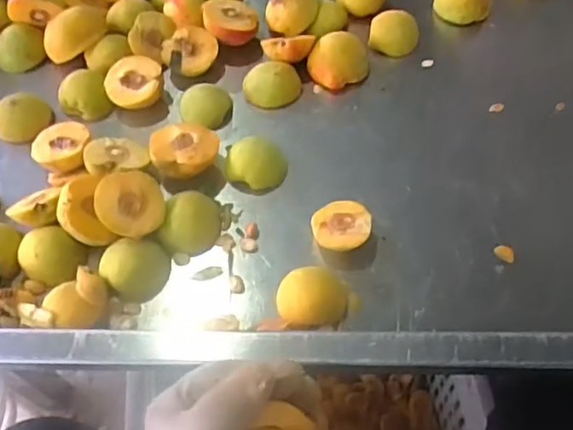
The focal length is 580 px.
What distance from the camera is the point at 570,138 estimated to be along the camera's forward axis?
1.846 ft

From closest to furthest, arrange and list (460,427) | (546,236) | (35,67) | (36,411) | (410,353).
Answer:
(410,353) < (546,236) < (460,427) < (35,67) < (36,411)

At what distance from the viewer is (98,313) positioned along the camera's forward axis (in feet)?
1.571

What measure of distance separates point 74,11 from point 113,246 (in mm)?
298

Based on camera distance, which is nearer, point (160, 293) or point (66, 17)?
point (160, 293)

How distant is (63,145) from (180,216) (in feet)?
0.484

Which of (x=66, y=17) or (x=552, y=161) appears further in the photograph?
(x=66, y=17)

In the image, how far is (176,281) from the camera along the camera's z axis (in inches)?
19.68

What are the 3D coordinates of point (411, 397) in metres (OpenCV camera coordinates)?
(0.152, 0.221, 0.702)

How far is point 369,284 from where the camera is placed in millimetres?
487

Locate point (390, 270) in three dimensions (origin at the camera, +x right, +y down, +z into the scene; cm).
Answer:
(8.9, 4.7, 49.1)

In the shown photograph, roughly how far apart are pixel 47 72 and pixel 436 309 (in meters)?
0.509

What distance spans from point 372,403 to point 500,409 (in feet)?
0.778

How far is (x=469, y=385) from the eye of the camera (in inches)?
22.04

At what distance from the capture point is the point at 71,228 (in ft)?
1.616

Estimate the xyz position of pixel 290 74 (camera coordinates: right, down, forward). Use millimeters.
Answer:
(4, -146, 601)

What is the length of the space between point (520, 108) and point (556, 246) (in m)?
0.154

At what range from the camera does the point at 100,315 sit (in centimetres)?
48.0

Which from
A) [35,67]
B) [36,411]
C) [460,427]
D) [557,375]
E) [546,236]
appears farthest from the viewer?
[36,411]

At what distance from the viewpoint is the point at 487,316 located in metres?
0.464

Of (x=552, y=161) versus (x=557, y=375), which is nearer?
(x=557, y=375)

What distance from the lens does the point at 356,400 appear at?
69.5 centimetres

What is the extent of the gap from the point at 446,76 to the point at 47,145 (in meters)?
0.413
